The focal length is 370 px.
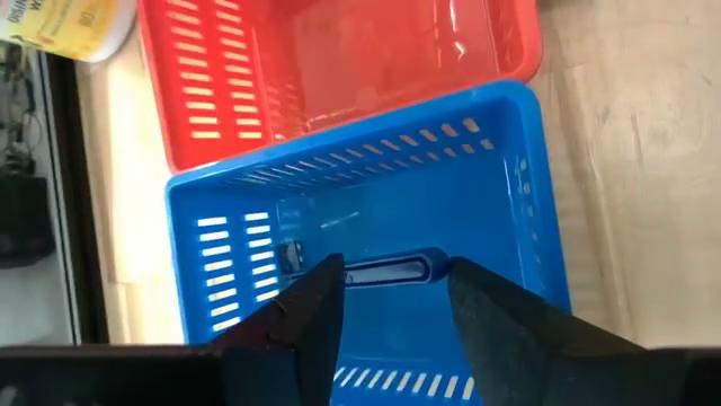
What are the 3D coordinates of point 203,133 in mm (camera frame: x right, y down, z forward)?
(-75, -34, 170)

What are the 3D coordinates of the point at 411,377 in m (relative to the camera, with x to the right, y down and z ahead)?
(0.022, 0.077, 0.164)

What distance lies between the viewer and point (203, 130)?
6.70 inches

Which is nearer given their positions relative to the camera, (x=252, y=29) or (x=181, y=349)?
(x=181, y=349)

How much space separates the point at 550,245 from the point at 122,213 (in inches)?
11.83

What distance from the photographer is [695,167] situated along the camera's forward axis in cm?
12.1

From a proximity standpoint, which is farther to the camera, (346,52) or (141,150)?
(141,150)

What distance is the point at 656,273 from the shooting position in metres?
0.127

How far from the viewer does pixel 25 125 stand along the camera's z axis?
30.8 cm

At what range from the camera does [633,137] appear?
0.422ft

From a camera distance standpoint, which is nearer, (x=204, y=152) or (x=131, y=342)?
(x=204, y=152)

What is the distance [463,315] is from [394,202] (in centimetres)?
8.4

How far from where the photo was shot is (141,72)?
261 mm

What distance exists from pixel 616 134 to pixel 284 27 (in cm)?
16.3

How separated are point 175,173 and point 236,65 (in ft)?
0.223

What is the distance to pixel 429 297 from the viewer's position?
0.165 metres

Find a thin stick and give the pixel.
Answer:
[383, 271]

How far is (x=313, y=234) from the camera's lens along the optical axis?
193 millimetres
